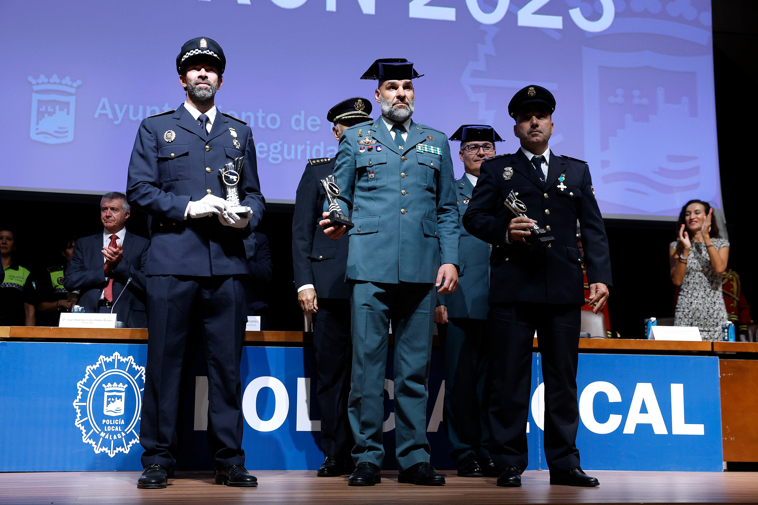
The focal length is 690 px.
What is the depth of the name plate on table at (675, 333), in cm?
371.7
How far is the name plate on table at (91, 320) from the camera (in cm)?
324.6
